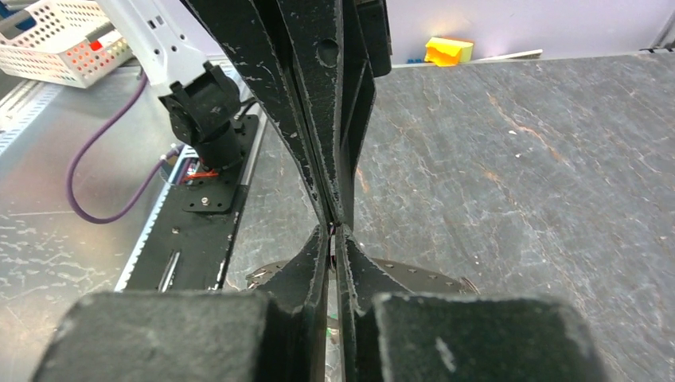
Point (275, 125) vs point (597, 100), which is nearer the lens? point (275, 125)
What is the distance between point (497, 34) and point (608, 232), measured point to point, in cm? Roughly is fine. around 44 centimeters
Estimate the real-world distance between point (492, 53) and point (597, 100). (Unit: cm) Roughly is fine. around 23 centimeters
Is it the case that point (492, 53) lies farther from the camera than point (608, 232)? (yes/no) yes
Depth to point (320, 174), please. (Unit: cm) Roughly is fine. around 14 centimeters
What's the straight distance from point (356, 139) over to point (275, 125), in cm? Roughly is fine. around 5 centimeters
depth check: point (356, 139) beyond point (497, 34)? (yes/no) no
